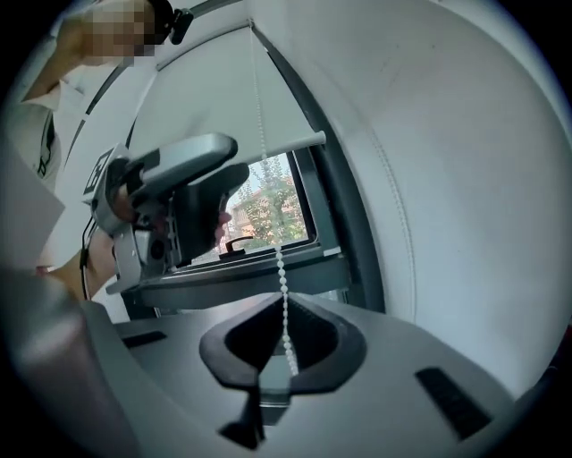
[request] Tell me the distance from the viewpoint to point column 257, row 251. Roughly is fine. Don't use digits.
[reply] Four hundred eighty-nine millimetres.
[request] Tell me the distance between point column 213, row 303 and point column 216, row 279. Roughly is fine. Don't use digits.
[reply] Sixty-eight millimetres.
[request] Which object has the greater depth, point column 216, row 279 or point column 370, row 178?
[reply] Point column 216, row 279.
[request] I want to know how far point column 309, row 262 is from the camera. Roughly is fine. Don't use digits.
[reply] Two hundred forty-six millimetres.
